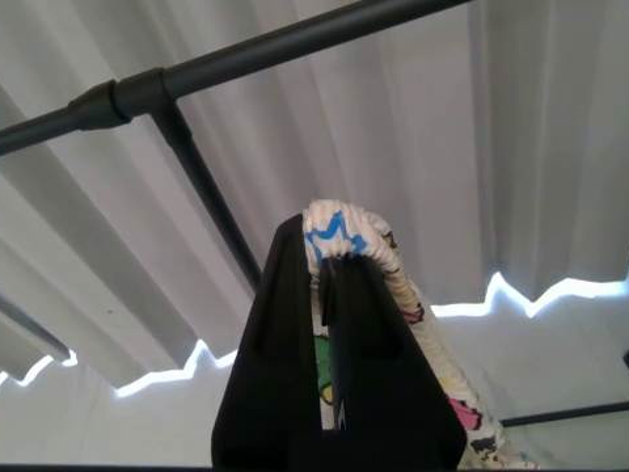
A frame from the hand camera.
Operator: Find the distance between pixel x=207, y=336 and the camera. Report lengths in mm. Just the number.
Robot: 1364
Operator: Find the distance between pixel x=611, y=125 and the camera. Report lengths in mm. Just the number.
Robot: 951
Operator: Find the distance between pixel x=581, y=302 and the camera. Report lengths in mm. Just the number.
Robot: 1280
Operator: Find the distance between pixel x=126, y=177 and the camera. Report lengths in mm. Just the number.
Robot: 909
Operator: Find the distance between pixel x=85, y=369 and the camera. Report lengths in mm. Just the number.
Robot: 1503
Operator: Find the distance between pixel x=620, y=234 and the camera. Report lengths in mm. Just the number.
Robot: 1161
